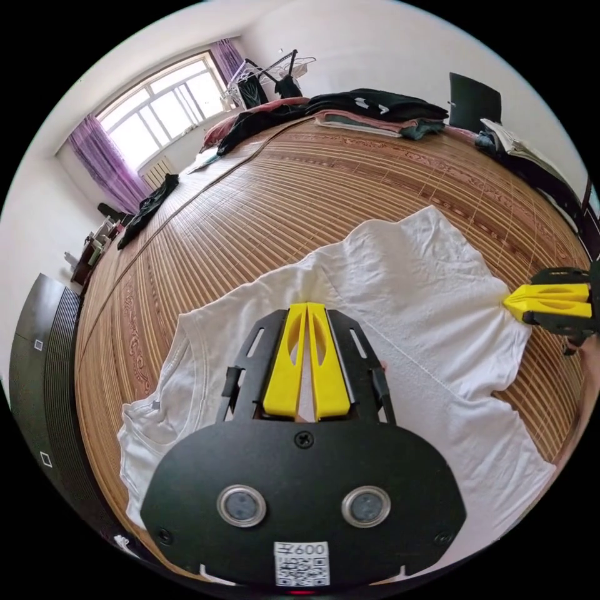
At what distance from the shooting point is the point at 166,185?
0.77 m
